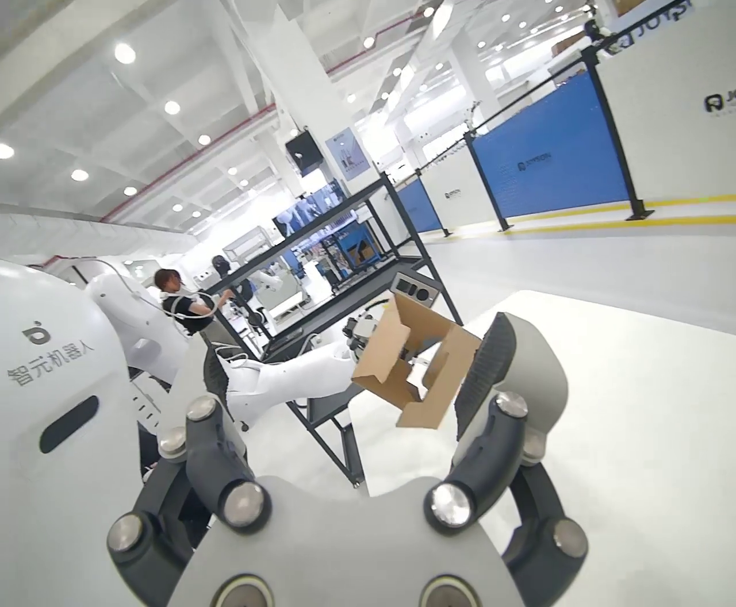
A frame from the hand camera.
I want to know how far the surface at <519, 222> is from the camera. Answer in centimeters.
251
For this image, determine the depth of the surface at <502, 373>. Answer in centimeters.
8
Please report the distance between the lens and the surface at <637, 129>. Answer in centimeters.
143
Compare the depth of the surface at <552, 187> and the surface at <494, 476>; which is closer to the camera?
surface at <494, 476>
